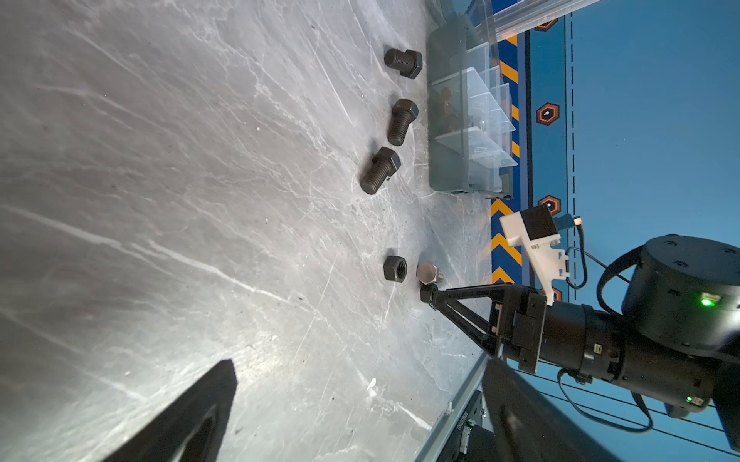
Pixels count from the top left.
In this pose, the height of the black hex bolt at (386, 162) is 2.4 cm.
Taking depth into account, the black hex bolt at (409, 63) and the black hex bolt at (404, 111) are 5.0 cm apart.
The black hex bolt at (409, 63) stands 2.3 cm high.
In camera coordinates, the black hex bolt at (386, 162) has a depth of 23.2 cm.
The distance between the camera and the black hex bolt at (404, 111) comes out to 26.2 cm.
